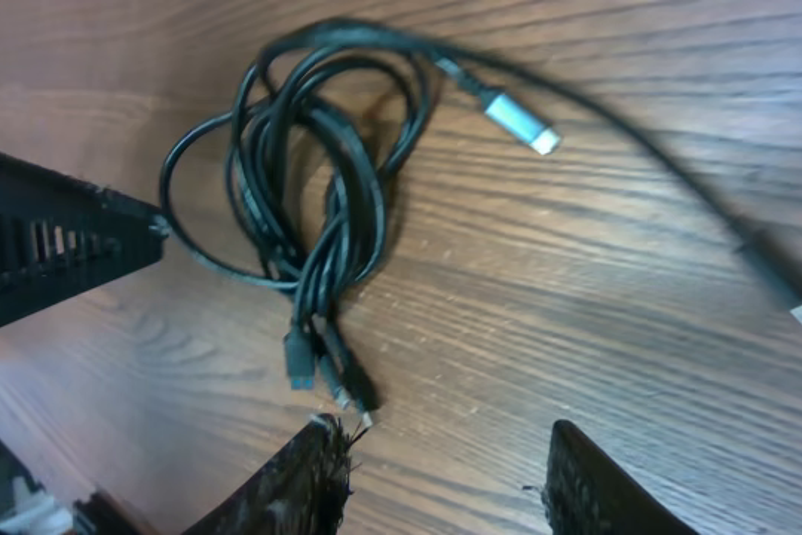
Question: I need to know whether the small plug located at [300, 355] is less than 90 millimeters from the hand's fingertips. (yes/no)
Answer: No.

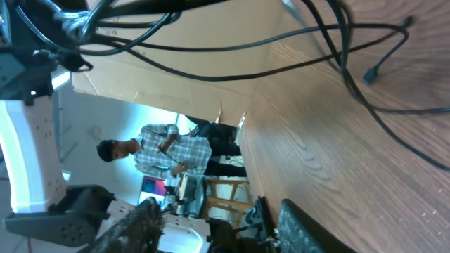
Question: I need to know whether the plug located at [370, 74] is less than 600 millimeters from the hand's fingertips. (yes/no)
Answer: Yes.

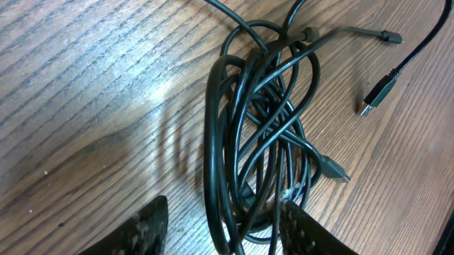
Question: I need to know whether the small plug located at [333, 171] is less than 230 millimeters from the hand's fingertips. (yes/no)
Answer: Yes.

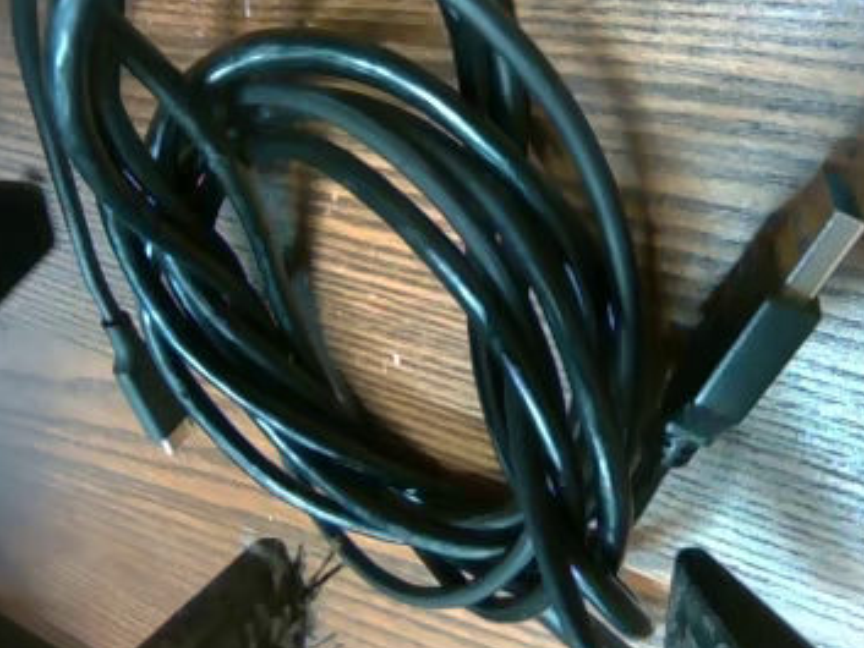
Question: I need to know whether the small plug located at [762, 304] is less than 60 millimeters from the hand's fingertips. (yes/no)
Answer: Yes.

